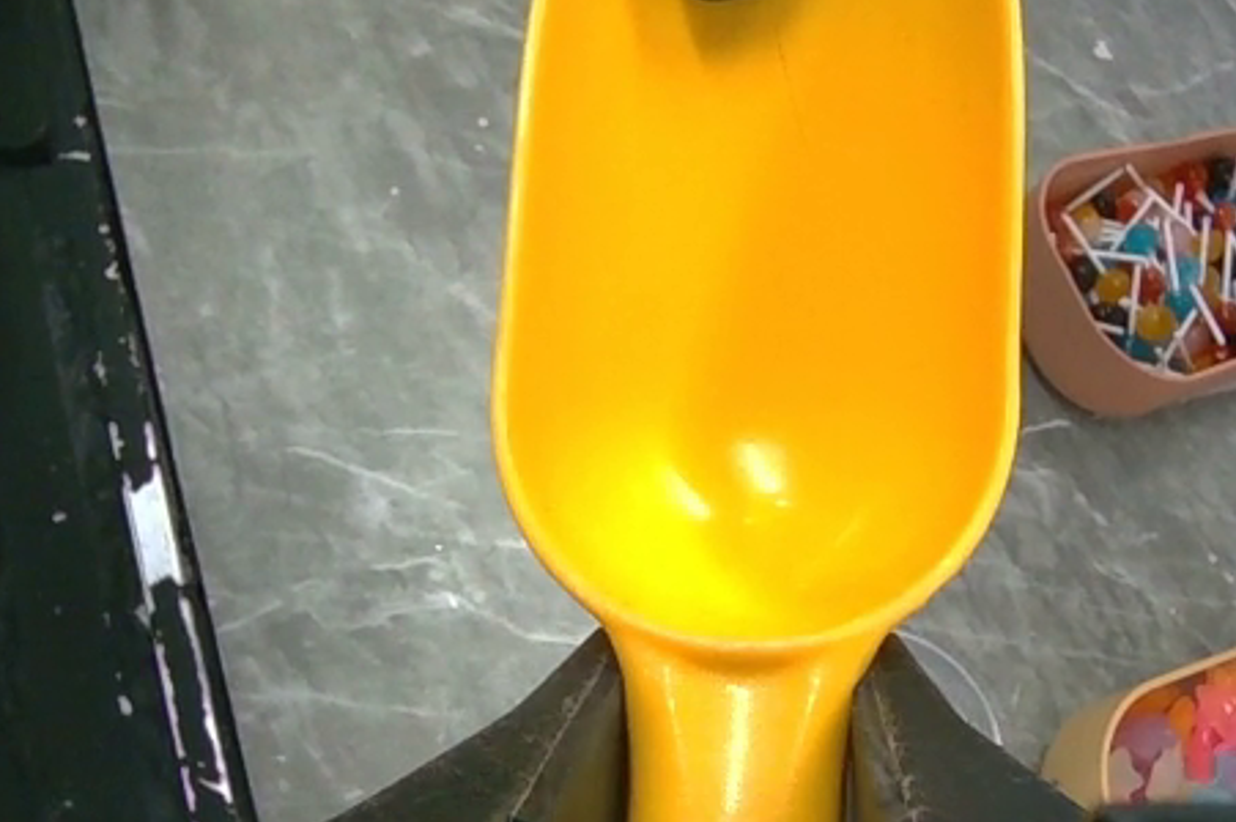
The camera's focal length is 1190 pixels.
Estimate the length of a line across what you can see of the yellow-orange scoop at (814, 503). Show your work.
True size ≈ 5.3 cm
Endpoints: (511, 499), (994, 506)
Apparent size = √((994 - 511)² + (506 - 499)²) = 483 px
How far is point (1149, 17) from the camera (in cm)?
60.3
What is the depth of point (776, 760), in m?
0.121
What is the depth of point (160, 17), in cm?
37.9
